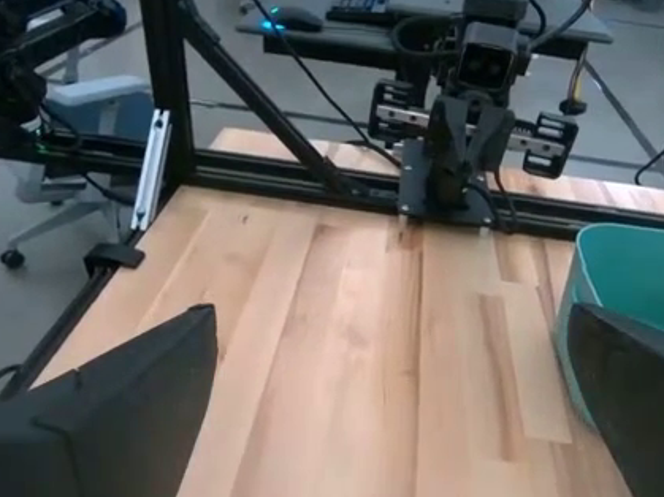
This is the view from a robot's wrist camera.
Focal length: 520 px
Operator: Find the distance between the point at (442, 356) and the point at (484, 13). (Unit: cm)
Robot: 33.0
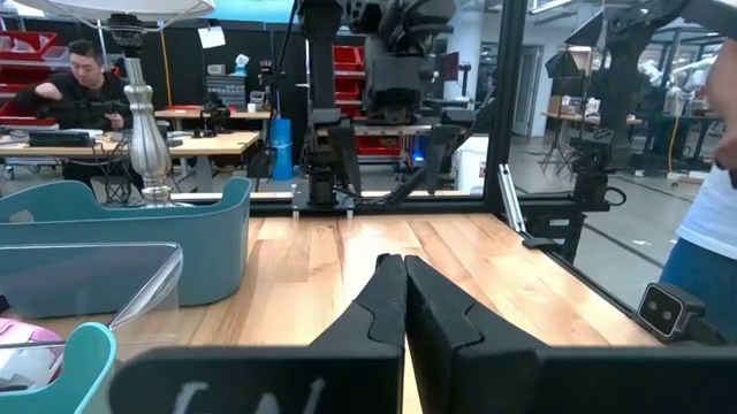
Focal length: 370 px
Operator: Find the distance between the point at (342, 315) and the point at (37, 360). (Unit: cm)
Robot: 30.6
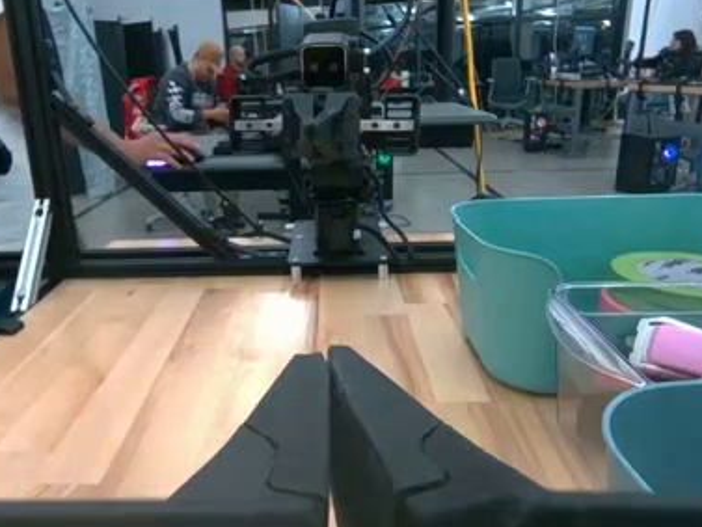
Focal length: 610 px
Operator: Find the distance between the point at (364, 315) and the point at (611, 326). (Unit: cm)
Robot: 25.5
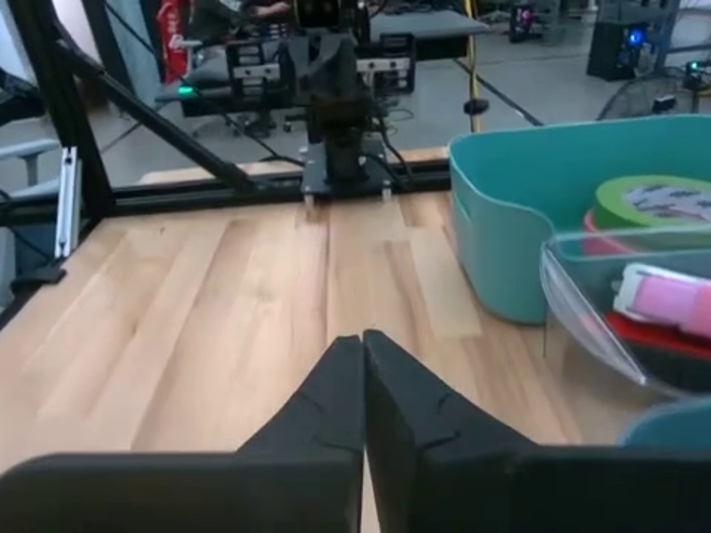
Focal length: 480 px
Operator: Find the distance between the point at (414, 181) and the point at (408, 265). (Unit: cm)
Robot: 19.4
